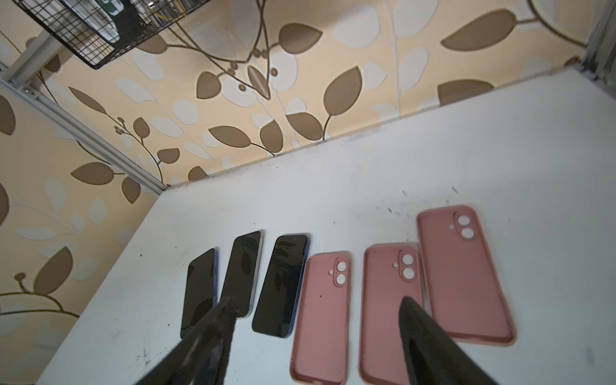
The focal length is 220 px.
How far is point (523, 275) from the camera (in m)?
0.237
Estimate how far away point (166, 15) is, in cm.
26.7
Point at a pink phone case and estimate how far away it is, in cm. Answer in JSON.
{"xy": [321, 332], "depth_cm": 29.0}
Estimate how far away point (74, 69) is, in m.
0.520
